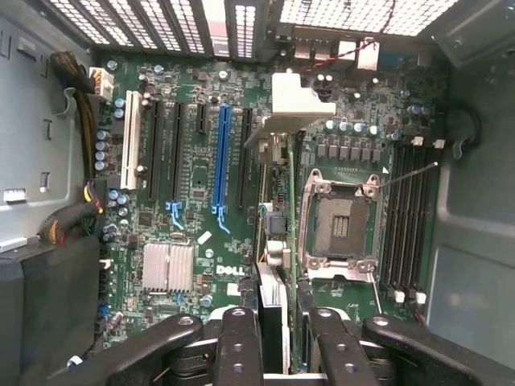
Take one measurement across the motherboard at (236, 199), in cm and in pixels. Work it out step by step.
Physical span ≈ 26.2 cm
Endpoints: (109, 200), (391, 198)
Span in the image = √((391 - 109)² + (200 - 198)²) = 282 px
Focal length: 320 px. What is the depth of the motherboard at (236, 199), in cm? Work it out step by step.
Distance from the camera = focal length × physical span / span in the image = 320 × 26.2 / 282 = 29.7 cm
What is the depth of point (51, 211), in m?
0.241
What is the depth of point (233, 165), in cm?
29.1
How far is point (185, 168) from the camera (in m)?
0.291
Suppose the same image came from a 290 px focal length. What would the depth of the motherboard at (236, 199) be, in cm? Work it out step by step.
Distance from the camera = focal length × physical span / span in the image = 290 × 26.2 / 282 = 26.9 cm
